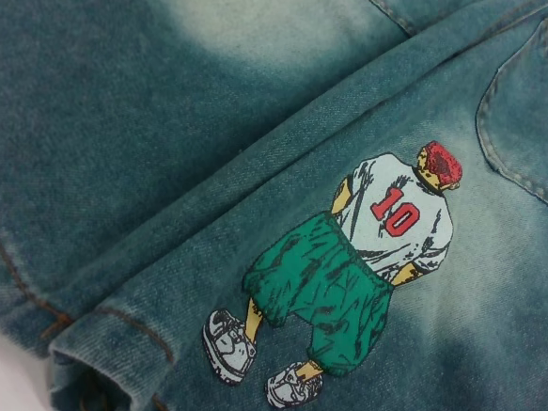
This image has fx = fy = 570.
**Please tell me the depth of the surface at (76,57) as seen from the camera. Round it. Don't use digits.**
Twenty-two centimetres.

**Please tell me the depth of the surface at (119,173) as seen from the camera. Round it. Don't use digits.**
Twenty-one centimetres.

**Please tell me the depth of the surface at (294,27) as seen from the camera. Round it. Don't use digits.**
Twenty-eight centimetres.

**Please tell me the depth of the surface at (437,389) as seen from the camera. Round it. Don't use digits.**
Twenty-three centimetres.

**Please tell me the depth of the surface at (431,308) as seen from the camera. Round it. Don't use digits.**
Twenty-five centimetres.

